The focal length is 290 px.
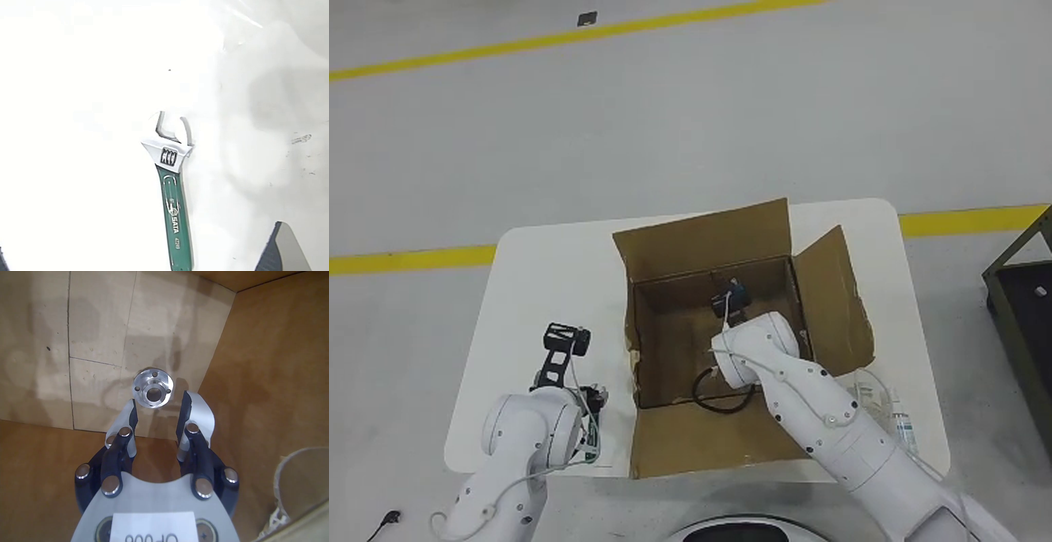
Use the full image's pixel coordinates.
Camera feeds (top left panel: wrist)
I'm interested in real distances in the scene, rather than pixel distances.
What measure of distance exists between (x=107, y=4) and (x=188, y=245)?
0.689 feet

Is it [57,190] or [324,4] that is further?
[57,190]

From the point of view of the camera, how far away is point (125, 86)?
0.25 metres

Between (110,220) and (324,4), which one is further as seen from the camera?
(110,220)

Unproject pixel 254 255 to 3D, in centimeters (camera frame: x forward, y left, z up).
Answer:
(24.7, -8.2, -10.5)

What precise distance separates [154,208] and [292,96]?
140 millimetres

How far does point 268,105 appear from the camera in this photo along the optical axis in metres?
0.23

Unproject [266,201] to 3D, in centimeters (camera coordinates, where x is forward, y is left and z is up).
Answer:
(23.9, -8.4, -5.4)

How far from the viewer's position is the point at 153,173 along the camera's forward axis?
25.8 centimetres

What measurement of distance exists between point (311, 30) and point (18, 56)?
0.23 meters

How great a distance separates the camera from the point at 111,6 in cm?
24.5

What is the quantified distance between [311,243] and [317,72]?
13.2 cm

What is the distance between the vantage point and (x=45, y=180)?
282mm

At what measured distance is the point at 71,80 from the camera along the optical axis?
262 millimetres

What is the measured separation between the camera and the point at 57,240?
0.951ft

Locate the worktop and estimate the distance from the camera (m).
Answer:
(27, 71), 0.270 m

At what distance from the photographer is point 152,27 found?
241mm
